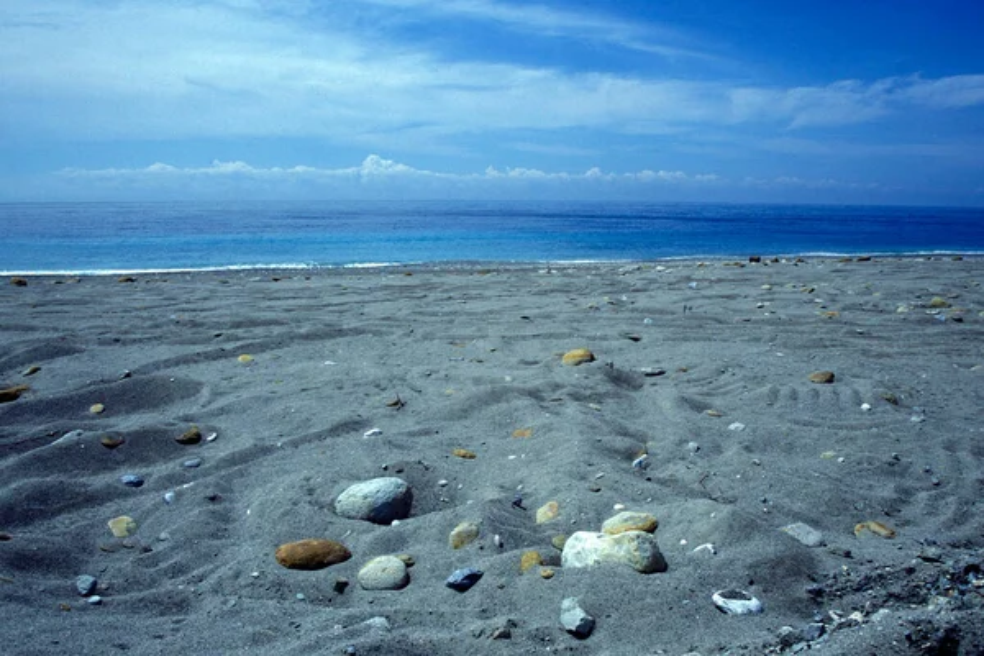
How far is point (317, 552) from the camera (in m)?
2.45
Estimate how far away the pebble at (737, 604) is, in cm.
203.9
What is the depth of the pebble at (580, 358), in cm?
491.4
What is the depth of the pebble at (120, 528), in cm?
270.9
